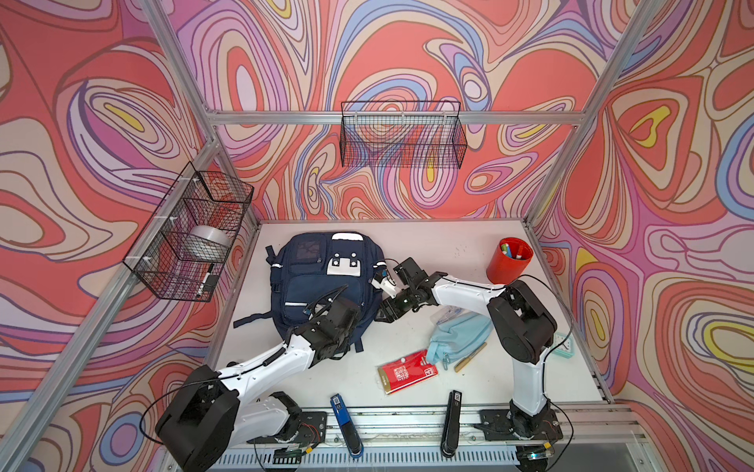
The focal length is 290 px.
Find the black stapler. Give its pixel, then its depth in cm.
(452, 413), 74.4 cm
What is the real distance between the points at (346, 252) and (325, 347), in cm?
44.4
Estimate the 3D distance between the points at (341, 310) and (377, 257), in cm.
41.4
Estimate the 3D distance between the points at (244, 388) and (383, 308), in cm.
45.0
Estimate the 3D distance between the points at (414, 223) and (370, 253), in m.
0.328
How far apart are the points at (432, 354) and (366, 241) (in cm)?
45.8
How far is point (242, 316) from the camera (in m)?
0.950
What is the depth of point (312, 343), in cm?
58.8
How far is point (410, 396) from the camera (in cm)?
80.2
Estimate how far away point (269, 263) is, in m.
1.070
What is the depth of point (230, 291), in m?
1.069
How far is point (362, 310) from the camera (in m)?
0.895
